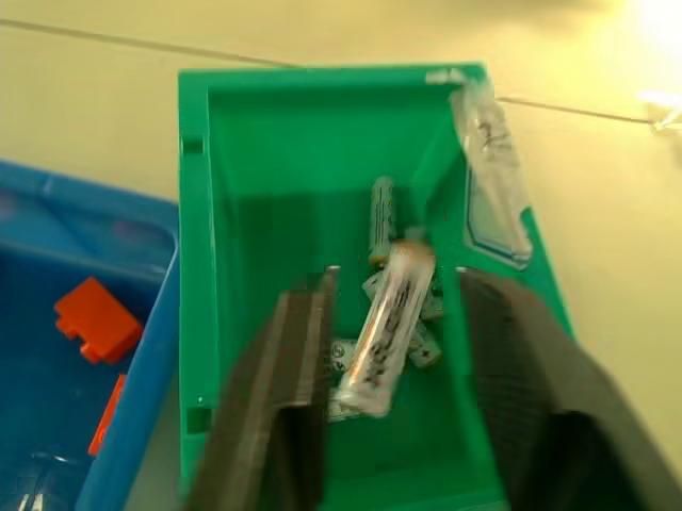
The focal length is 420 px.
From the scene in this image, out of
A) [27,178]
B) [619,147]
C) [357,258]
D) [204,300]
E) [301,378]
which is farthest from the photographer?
[619,147]

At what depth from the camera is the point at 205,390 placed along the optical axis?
123 mm

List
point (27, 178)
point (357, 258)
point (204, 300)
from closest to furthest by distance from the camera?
point (204, 300) → point (27, 178) → point (357, 258)

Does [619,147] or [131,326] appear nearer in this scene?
[131,326]

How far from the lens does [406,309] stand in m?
0.19

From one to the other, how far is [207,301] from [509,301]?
0.308ft

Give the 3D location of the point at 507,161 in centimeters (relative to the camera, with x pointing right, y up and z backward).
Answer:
(7.1, 3.9, -17.3)

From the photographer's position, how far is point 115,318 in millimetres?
189

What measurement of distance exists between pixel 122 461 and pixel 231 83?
14.2 centimetres

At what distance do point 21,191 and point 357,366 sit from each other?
0.16m

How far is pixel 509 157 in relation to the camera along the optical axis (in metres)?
0.17

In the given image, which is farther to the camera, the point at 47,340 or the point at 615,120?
the point at 615,120

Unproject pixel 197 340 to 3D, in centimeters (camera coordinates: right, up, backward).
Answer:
(-4.2, -2.6, -12.9)

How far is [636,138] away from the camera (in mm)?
334

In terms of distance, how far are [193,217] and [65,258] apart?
4.04 inches

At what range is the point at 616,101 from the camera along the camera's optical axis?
35.0 centimetres

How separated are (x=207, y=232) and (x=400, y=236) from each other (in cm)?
12.2

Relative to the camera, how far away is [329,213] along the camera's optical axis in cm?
24.0

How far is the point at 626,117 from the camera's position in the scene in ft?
1.13

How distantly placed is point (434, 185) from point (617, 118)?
9.06 inches

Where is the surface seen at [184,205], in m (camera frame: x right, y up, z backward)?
(-0.052, 0.017, -0.146)

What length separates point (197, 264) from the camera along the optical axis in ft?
0.45
